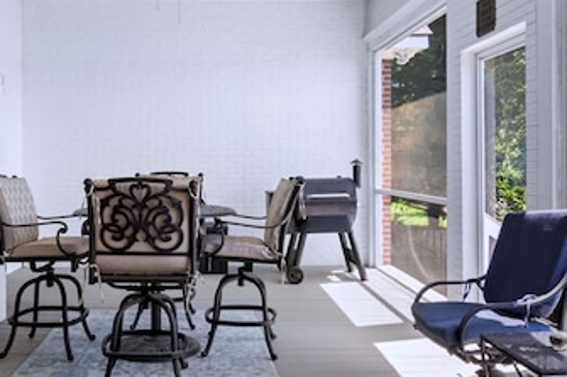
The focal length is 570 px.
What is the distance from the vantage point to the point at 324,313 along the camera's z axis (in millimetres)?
4673

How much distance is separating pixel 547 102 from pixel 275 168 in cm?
358

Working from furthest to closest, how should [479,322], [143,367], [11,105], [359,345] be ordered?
1. [11,105]
2. [359,345]
3. [143,367]
4. [479,322]

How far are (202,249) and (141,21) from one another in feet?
12.4

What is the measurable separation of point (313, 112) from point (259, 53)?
3.00 ft

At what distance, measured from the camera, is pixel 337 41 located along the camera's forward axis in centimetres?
656

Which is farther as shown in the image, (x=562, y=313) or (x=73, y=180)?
(x=73, y=180)

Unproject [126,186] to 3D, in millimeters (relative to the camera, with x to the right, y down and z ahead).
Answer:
(-802, -9, 2819)

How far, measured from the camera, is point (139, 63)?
623 cm

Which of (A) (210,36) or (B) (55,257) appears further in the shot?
(A) (210,36)

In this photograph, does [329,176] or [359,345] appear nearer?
[359,345]

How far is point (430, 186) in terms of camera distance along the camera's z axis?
537cm

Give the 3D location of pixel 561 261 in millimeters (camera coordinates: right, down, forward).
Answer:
(1240, 323, 2773)

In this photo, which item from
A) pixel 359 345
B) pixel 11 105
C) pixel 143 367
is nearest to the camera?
pixel 143 367

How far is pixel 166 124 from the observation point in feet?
20.6

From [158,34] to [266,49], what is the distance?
4.08 feet

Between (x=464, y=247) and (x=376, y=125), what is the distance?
2.46 metres

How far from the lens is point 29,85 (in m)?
6.08

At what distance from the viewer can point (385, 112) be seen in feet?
21.3

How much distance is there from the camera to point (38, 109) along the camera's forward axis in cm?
610

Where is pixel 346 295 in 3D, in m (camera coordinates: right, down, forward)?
(0.55, 0.96, 5.35)

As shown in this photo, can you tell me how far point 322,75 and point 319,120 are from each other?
52 centimetres

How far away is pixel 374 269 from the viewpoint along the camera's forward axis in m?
6.54
